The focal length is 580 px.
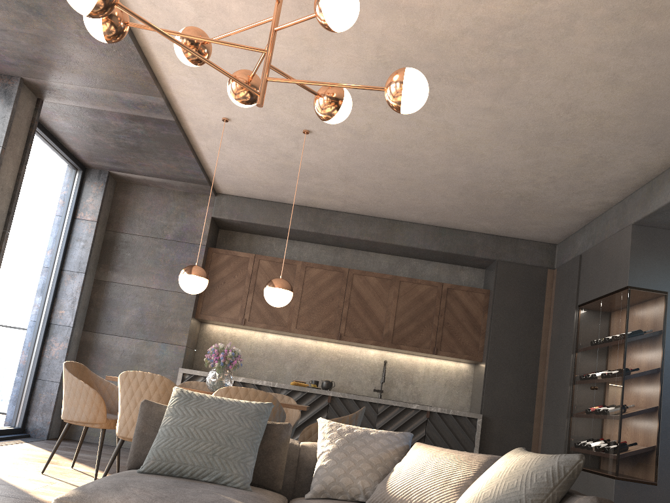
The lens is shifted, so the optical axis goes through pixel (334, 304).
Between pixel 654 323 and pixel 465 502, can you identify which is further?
pixel 654 323

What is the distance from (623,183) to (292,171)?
3.07 meters

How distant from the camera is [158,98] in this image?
467cm

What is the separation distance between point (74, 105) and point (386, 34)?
9.79 ft

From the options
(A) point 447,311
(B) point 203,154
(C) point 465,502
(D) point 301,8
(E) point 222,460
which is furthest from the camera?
(A) point 447,311

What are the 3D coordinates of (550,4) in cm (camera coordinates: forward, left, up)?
(307, -115, 159)

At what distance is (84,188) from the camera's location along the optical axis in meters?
6.51

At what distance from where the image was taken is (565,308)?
6236mm

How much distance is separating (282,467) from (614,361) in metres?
3.48

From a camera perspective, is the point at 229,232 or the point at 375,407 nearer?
the point at 375,407

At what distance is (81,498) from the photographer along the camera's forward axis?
2156mm

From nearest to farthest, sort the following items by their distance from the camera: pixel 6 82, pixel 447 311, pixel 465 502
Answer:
pixel 465 502 < pixel 6 82 < pixel 447 311

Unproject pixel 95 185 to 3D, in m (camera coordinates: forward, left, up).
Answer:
(6.51, 2.70, 1.34)

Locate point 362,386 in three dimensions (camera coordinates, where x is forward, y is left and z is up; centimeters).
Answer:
(699, -33, -99)

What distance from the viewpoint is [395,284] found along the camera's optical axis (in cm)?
685

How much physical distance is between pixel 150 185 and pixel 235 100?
4143 millimetres

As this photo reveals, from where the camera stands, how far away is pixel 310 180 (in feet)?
19.8

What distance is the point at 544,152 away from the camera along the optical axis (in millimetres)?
4681

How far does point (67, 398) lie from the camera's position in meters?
4.33

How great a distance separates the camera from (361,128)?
15.6 feet

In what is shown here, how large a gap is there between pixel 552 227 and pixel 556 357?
4.66 ft

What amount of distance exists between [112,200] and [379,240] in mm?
3189

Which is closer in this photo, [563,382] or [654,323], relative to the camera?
[654,323]
